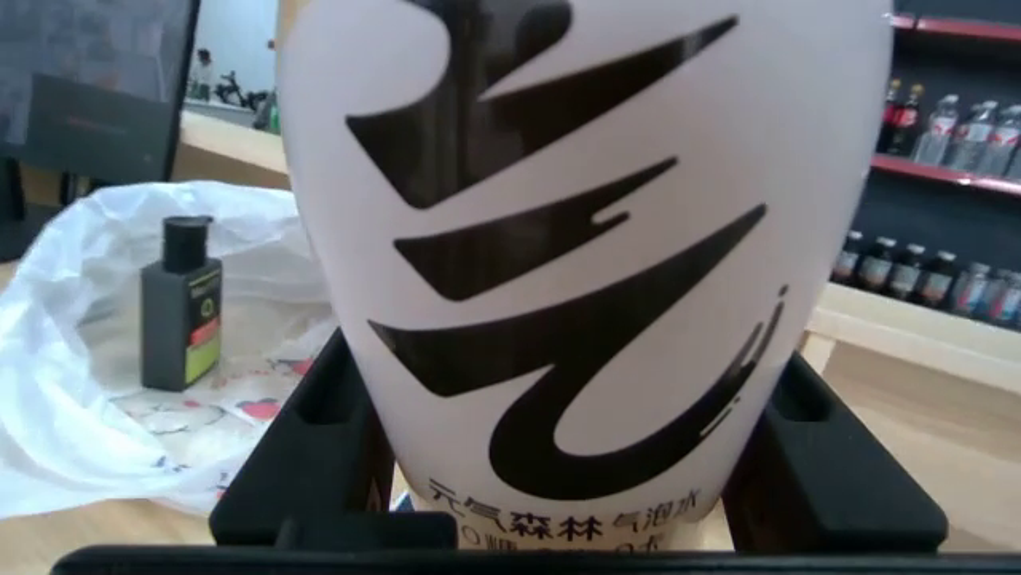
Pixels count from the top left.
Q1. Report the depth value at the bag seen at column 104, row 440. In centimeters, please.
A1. Roughly 33.4 cm from the viewpoint.

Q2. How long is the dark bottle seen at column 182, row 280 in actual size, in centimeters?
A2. Somewhere around 14.3 cm.

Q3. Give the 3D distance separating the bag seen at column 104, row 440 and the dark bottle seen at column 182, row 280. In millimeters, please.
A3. roughly 130 mm

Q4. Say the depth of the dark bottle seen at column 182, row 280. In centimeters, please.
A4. Close to 41.2 cm.

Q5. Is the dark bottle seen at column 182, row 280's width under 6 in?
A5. yep

